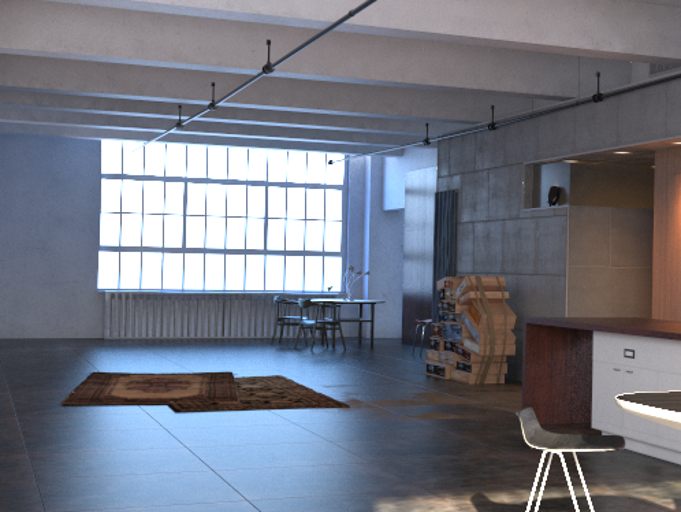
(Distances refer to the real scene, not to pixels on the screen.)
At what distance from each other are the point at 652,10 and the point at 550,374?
365 cm

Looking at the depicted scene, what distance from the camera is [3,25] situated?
41.2ft

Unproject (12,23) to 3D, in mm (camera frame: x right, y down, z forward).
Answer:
(-3190, -2291, 12581)

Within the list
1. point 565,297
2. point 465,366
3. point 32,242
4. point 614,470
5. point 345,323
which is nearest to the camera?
point 614,470

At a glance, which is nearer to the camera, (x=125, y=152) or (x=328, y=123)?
(x=328, y=123)

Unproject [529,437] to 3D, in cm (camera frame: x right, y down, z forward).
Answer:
(75, 72, 475)

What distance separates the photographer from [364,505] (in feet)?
23.2

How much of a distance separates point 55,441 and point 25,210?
529 inches

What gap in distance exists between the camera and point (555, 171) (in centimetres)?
1434

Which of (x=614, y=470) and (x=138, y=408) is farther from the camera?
(x=138, y=408)

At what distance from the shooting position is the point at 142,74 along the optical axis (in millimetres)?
15744

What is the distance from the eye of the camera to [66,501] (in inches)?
287

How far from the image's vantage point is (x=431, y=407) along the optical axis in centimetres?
1207

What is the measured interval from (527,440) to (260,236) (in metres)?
19.4

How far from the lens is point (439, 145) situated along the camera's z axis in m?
17.9

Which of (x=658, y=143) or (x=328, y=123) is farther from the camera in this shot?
(x=328, y=123)

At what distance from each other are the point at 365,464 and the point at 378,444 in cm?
100

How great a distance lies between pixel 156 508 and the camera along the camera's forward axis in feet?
23.2

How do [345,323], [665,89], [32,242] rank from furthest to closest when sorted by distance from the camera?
1. [345,323]
2. [32,242]
3. [665,89]

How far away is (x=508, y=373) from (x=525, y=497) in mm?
8074

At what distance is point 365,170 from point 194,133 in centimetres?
505

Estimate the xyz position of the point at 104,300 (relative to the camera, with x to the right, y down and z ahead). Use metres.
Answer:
(-4.18, 0.80, 22.76)
